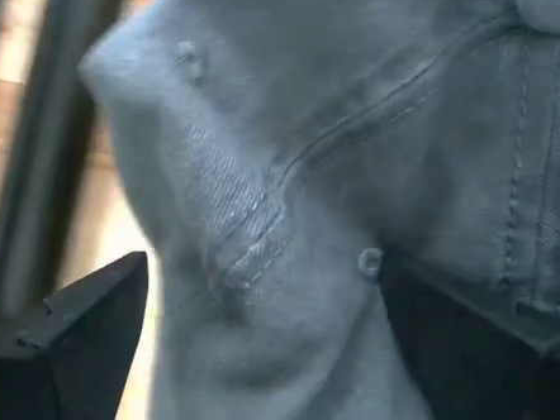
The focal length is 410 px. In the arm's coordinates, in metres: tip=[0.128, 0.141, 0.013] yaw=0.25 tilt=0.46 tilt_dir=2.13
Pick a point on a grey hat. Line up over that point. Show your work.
Grey hat: pixel (356, 105)
Where the gripper would land: (266, 267)
Gap right in the image ~ 0.022 m
Gap up in the image ~ 0.039 m
Image right, in the arm's axes = (cos(yaw), sin(yaw)) = (cos(0.25), sin(0.25)) = (0.969, 0.247)
Image up, in the arm's axes = (-sin(yaw), cos(yaw)) = (-0.247, 0.969)
Move = gap right * image right + gap up * image up = 0.022 * (0.969, 0.247) + 0.039 * (-0.247, 0.969) = (0.012, 0.043) m
Target = tip + move = (0.128, 0.141) + (0.012, 0.043) = (0.140, 0.184) m
Distance to move = sqrt(0.012**2 + 0.043**2) = 0.045 m
Lined up to begin with (within 0.02 m)? 0.045 >= 0.02, so no
